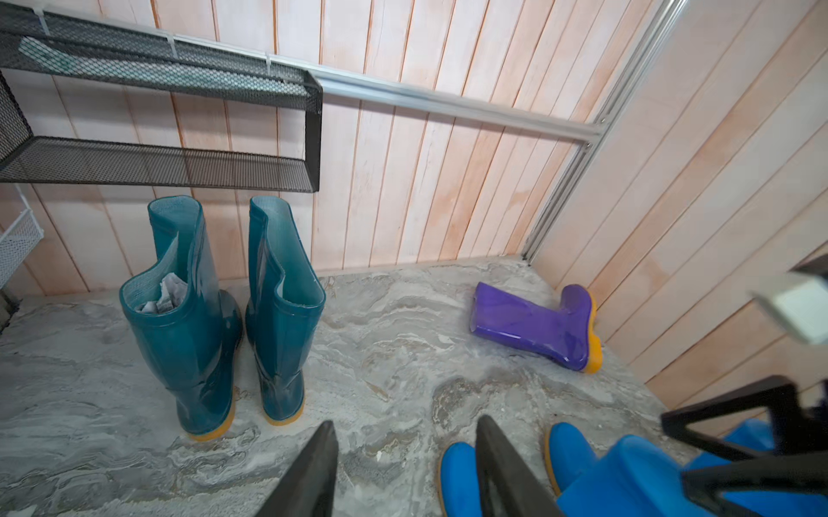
Is the gripper more to the left than the dark teal boot seen at (286,304) is? (Y/N)
N
Project the fingertip-to-dark teal boot seen at (286,304) vector onto the approach axis: how long is it?
~14.1 centimetres
